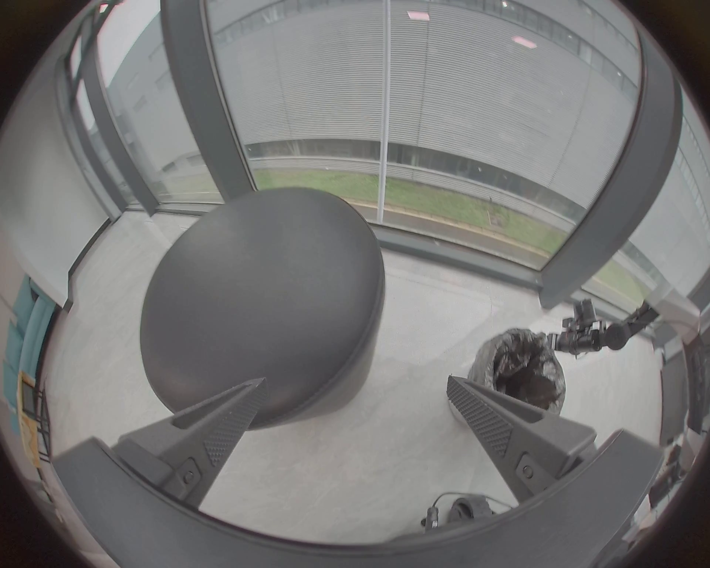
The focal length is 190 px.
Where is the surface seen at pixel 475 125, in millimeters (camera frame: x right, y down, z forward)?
(342, -454, 388)

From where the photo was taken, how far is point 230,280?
16.3 centimetres

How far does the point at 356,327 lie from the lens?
0.148 metres

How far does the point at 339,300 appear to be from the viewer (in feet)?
0.502

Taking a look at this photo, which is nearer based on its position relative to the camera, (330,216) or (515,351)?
(330,216)

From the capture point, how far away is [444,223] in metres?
0.689

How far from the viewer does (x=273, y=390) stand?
117 mm

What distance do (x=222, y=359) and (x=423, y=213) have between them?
75.2cm

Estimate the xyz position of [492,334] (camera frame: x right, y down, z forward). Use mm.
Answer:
(479, 174, 573)

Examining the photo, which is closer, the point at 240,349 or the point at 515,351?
the point at 240,349

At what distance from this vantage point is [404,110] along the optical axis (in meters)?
0.427

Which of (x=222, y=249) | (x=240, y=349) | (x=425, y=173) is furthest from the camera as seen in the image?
(x=425, y=173)

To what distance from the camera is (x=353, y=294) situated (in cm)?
15.9

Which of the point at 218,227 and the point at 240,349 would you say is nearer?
the point at 240,349

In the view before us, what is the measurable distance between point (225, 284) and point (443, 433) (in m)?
0.610

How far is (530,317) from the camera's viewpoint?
23.26 inches

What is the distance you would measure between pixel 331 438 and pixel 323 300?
48.8cm

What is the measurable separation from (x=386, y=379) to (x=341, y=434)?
0.200 metres

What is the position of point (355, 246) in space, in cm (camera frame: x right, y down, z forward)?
(0.1, -3.8, 18.7)

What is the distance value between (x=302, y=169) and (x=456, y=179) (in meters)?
0.584

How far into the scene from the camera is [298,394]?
4.71 inches

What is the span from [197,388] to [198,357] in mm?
26

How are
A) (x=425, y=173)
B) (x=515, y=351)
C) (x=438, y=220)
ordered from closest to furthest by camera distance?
(x=515, y=351)
(x=425, y=173)
(x=438, y=220)
